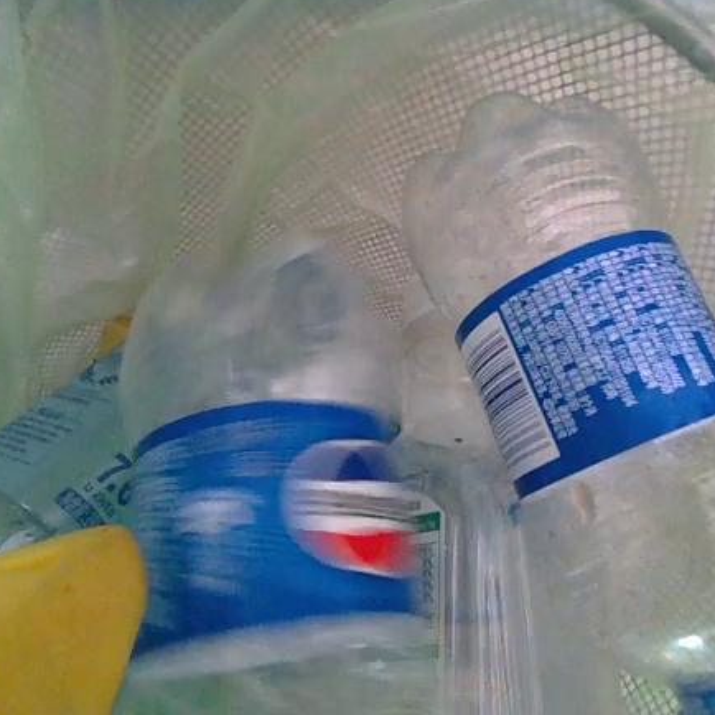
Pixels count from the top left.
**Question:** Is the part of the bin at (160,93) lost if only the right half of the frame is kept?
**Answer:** yes

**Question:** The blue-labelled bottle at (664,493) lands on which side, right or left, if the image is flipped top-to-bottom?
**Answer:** right

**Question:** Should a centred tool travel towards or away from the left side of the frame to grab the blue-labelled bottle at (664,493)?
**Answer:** away from

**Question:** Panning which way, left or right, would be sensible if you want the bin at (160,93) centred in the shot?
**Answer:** left

